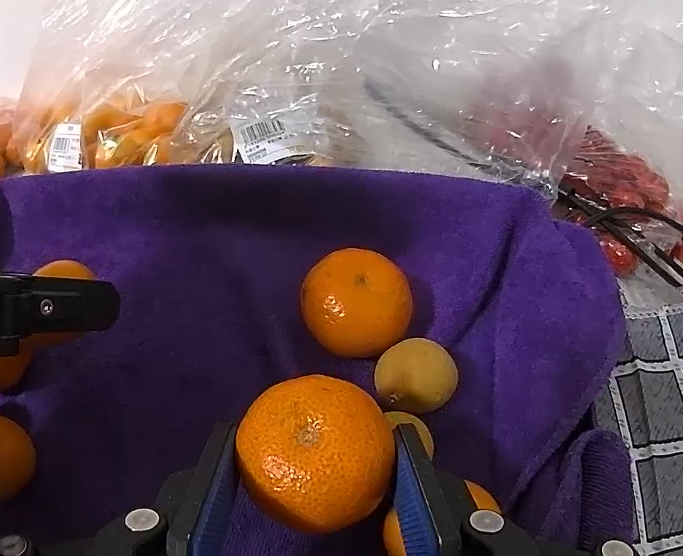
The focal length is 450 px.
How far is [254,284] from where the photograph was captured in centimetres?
19.7

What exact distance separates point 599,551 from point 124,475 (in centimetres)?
14.8

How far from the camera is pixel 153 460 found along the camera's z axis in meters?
0.14

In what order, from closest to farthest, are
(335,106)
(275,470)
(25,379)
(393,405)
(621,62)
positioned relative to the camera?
(275,470)
(393,405)
(25,379)
(335,106)
(621,62)

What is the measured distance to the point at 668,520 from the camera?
0.12m

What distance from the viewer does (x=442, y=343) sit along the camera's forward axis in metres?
0.17

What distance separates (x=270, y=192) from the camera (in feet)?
0.69

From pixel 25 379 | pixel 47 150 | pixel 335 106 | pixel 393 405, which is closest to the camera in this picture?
pixel 393 405

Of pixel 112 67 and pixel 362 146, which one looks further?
pixel 112 67

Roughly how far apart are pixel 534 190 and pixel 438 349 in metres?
0.10

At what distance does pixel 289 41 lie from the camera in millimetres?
212

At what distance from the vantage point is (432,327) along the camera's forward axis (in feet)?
0.58

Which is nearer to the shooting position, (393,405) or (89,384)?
(393,405)

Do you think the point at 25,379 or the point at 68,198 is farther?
the point at 68,198

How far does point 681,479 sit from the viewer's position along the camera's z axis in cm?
12.7

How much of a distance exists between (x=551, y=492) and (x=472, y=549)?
58 millimetres

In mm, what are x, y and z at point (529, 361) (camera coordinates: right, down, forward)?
(68, 29, 151)

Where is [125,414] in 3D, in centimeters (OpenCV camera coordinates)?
(-8.4, 5.2, 15.4)

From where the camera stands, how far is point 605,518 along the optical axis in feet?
0.32

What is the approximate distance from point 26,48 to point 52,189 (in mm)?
225

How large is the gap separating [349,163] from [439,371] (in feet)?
0.42

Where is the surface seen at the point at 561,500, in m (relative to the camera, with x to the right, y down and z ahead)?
(0.063, 0.060, 0.104)

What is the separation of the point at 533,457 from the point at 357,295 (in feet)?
0.27
